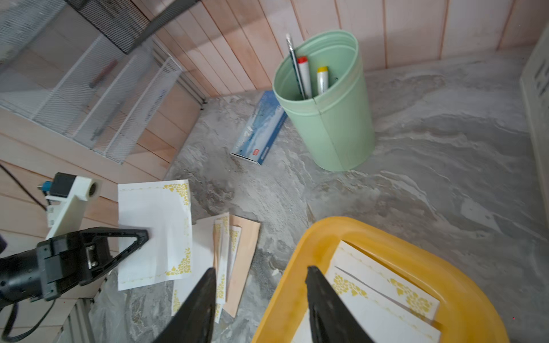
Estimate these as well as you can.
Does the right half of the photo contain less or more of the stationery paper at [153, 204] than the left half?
less
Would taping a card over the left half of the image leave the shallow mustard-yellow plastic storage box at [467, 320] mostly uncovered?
yes
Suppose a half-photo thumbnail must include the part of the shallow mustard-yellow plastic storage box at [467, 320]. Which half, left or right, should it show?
right
